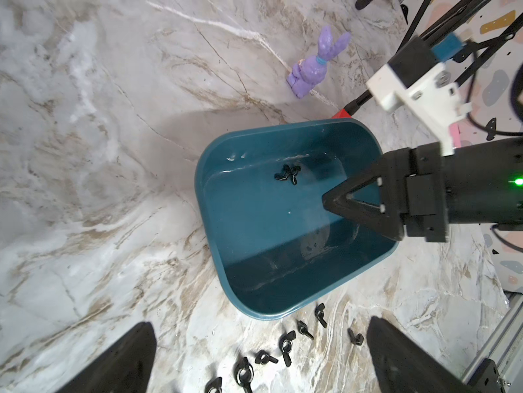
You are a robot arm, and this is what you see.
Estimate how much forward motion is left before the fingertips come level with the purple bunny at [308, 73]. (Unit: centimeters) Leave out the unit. 26.6
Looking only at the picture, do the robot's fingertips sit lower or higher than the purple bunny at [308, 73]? lower
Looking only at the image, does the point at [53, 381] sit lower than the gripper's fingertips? yes
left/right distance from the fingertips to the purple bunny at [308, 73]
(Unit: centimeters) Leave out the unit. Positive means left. -6.1
